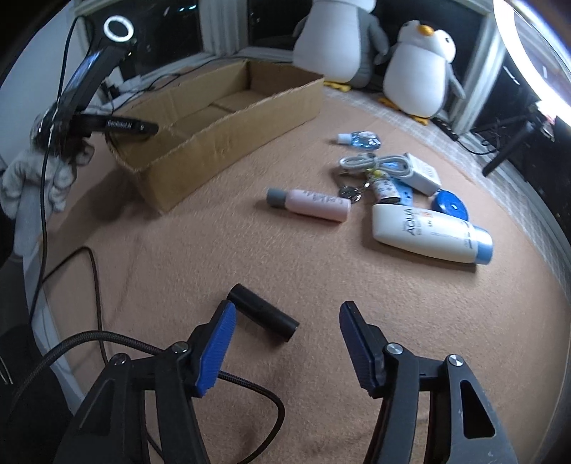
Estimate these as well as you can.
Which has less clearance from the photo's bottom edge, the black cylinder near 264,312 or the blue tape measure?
the black cylinder

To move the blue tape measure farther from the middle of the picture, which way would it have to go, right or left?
right

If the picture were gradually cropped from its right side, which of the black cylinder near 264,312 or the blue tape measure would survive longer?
the black cylinder

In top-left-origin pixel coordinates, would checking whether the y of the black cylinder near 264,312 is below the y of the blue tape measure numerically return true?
no

